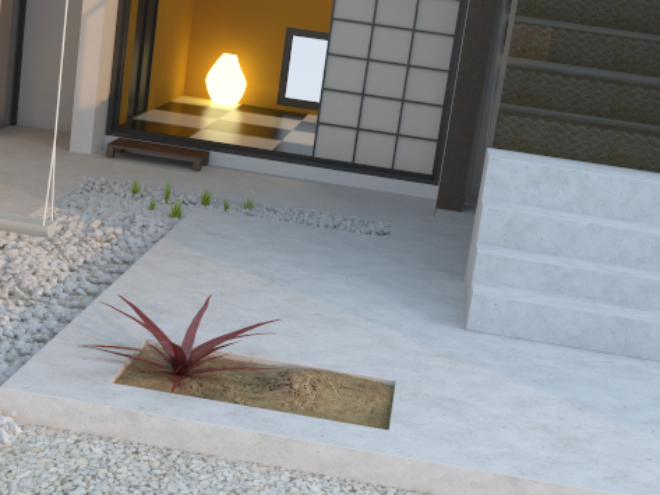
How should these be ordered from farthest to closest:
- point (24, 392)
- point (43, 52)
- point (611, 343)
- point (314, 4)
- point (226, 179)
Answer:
point (314, 4), point (43, 52), point (226, 179), point (611, 343), point (24, 392)

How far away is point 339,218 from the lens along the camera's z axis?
312 inches

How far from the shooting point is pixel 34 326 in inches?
204

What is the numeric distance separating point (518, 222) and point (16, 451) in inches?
114

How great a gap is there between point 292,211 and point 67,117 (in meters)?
2.67

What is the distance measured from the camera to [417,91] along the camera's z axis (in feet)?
30.1

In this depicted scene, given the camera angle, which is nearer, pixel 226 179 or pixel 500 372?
pixel 500 372

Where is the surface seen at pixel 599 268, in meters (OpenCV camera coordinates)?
(1.27, 0.10, 5.87)

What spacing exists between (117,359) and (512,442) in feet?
4.96

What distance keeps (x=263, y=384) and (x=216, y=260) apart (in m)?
1.79

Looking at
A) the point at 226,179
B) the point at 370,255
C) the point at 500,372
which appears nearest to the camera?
the point at 500,372

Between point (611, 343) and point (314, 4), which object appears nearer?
point (611, 343)

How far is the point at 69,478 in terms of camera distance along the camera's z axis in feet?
12.7

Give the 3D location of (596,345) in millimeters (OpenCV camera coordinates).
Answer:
(1222, 449, 5685)

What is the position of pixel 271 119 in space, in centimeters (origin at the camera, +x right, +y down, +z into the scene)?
(-54, -117, 1127)

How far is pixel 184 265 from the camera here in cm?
614

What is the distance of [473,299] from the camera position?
5691mm

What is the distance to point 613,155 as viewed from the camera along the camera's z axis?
21.1 feet

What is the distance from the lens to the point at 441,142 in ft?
29.9

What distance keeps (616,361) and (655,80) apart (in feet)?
6.37

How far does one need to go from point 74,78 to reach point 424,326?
505 cm

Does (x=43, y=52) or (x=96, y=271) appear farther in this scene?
(x=43, y=52)

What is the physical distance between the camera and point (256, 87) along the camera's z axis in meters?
12.0
